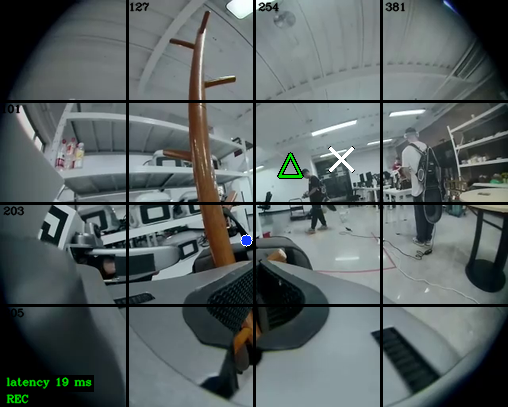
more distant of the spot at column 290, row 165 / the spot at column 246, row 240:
the spot at column 290, row 165
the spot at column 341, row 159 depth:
13.6 ft
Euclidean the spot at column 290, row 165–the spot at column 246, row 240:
15.7 ft
